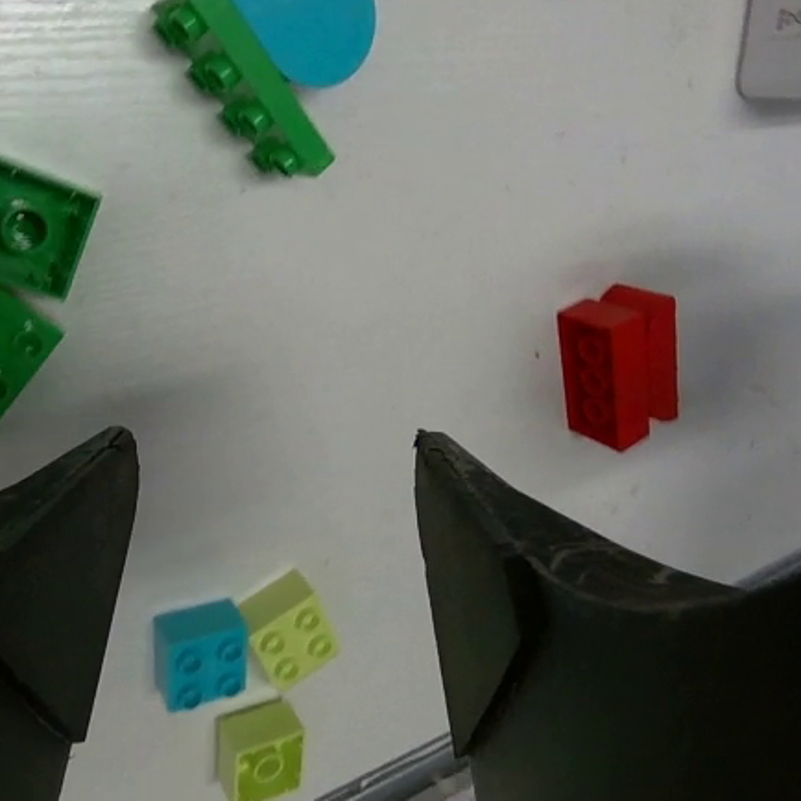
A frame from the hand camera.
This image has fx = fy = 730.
Prompt: Which half of the photo would a careless crop have to discard to lose the green hollow brick at column 200, row 24, right or left?
A) left B) right
Response: A) left

Prompt: If the green hollow brick at column 200, row 24 were dragged vertically to the bottom of the photo, would the bottom-left quarter contain it?
A) yes B) no
Response: A) yes

